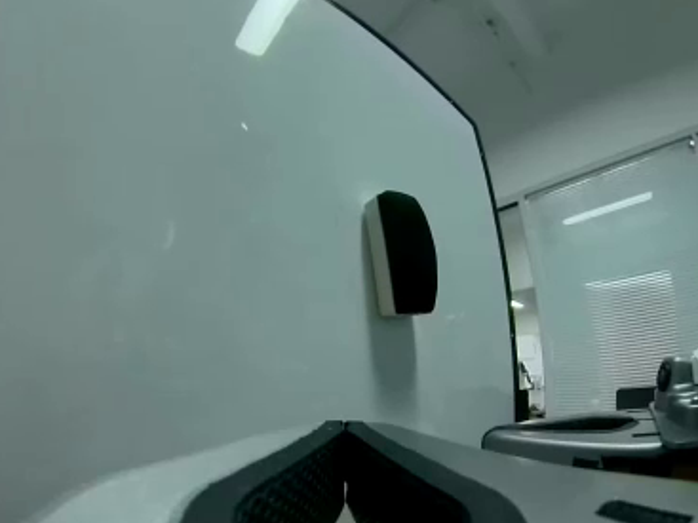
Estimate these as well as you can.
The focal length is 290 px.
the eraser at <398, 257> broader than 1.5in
Yes

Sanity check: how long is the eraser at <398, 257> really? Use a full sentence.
In the real world, the longest dimension of the eraser at <398, 257> is about 4.3in.

